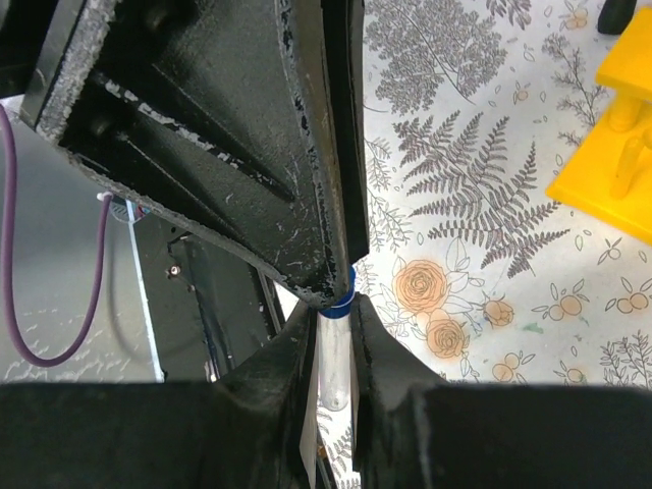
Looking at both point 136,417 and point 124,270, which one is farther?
point 124,270

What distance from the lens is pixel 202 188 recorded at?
0.11 meters

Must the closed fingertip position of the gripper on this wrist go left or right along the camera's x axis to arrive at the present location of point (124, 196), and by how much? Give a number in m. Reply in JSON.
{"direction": "left", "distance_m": 0.051}

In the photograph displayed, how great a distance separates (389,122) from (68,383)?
0.36 m

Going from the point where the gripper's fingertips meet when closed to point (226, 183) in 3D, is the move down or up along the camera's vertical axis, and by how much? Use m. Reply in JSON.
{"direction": "up", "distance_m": 0.035}

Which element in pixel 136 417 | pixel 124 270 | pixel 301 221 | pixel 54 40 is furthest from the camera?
pixel 124 270

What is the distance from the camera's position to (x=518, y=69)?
32.6 centimetres

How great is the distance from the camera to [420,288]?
1.047ft

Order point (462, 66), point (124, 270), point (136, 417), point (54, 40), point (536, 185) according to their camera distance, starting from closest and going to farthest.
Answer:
point (136, 417)
point (54, 40)
point (536, 185)
point (462, 66)
point (124, 270)

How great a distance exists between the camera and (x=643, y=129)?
26.4 cm

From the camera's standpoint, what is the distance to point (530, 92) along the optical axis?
0.32m

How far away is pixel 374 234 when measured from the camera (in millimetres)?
346

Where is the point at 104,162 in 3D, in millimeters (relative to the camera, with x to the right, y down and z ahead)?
(-51, -19, 103)

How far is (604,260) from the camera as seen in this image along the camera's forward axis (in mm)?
270

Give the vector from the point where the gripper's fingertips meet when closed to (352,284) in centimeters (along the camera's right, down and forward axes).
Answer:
(0.5, -0.8, -2.2)

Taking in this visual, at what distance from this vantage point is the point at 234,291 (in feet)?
1.29

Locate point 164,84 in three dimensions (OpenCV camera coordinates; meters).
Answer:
(-0.036, -0.036, 0.098)

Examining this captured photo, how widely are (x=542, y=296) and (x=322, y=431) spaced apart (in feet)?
0.60

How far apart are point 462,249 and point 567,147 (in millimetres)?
99

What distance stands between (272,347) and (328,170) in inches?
1.65

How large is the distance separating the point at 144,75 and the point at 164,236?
371mm

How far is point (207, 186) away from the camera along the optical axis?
0.11 m

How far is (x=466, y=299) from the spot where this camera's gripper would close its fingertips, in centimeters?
18.1

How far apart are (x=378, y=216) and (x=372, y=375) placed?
27.5cm

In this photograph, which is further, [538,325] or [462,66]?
[462,66]

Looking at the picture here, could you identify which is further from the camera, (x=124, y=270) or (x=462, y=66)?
(x=124, y=270)

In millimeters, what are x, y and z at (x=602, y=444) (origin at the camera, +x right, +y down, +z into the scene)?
(19, 14, 30)
